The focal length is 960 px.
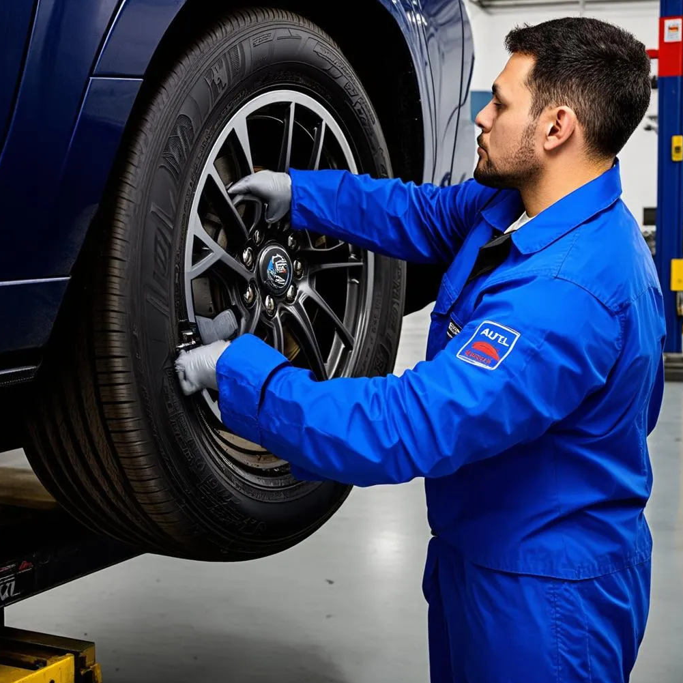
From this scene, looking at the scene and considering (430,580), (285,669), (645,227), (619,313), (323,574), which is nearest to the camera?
(619,313)

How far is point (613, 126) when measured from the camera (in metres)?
1.41

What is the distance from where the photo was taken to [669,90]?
20.0ft

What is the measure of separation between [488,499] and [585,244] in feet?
1.32

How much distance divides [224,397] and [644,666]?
4.48 ft

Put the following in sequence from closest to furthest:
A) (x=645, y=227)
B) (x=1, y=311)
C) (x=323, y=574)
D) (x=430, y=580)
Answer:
(x=1, y=311), (x=430, y=580), (x=323, y=574), (x=645, y=227)

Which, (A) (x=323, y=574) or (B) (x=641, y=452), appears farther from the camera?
(A) (x=323, y=574)

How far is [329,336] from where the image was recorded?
1.88m

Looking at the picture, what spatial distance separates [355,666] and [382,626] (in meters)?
0.20

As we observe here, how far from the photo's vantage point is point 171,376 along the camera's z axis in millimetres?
1338

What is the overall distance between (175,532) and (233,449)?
0.56ft

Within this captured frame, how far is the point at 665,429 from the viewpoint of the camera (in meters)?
4.51

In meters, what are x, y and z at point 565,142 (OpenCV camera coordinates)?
(0.33, -0.29, 1.42)

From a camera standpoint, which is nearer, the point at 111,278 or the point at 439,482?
the point at 111,278

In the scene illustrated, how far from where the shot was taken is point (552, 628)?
54.7 inches

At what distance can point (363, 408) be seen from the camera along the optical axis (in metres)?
1.27

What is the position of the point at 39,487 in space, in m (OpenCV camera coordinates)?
(-0.53, 0.26, 1.70)

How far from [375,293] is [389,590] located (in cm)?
100

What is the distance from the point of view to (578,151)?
1.43 m

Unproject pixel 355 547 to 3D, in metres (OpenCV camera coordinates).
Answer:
(0.04, 0.62, 2.88)

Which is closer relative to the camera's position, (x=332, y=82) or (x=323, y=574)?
(x=332, y=82)

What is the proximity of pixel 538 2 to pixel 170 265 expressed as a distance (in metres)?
15.6

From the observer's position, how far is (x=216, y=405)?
146cm
